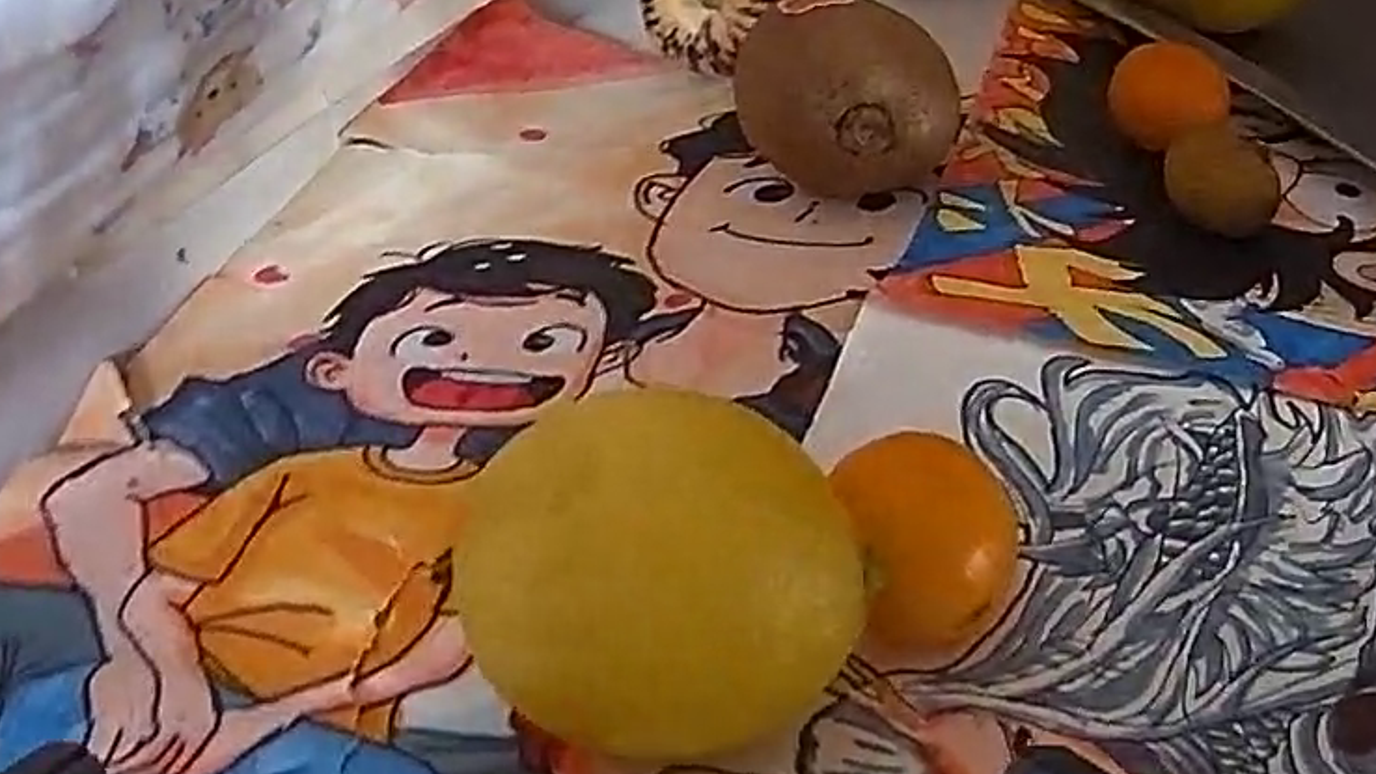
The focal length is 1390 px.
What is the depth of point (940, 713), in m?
0.21
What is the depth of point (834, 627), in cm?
19.2
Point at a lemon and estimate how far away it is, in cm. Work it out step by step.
Pixel: (659, 569)
Endpoints: (460, 528), (864, 628)
Span in the image = √((864 - 460)² + (628 - 528)²) = 416 px
Physical span ≈ 6.0 cm
Depth = focal length · physical span / span in the image = 1390 · 6.0 / 416 = 20.0 cm
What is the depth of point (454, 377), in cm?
30.6
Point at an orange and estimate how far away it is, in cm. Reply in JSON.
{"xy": [936, 528], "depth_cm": 21.1}
